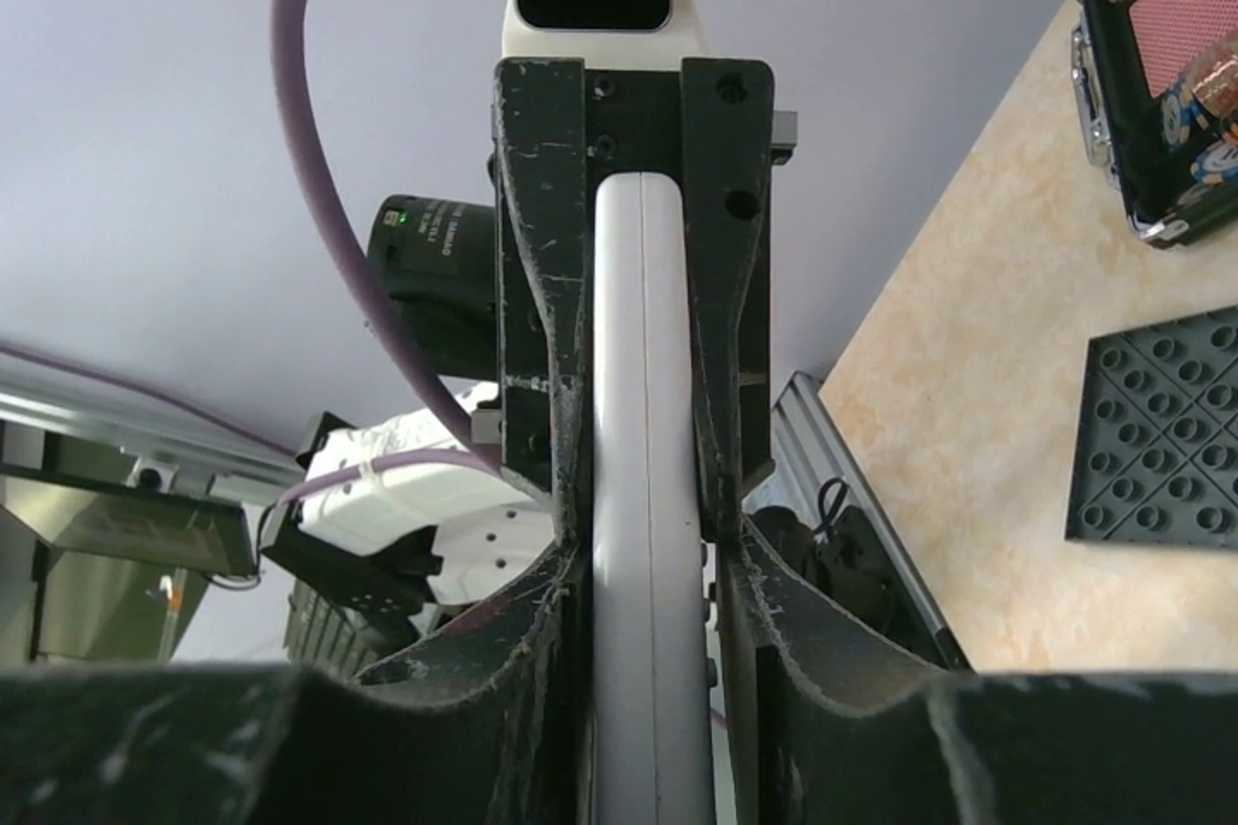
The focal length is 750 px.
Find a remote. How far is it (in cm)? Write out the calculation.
Location: (649, 516)
Opposite edges: (595, 499), (697, 499)
Size in pixels = 697 - 595 = 102 px
True size ≈ 1.6 cm
Depth = focal length * true size / size in pixels = 750 * 1.6 / 102 = 11.8 cm
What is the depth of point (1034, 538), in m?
0.468
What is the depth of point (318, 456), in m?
0.438
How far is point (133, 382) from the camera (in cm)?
71.2
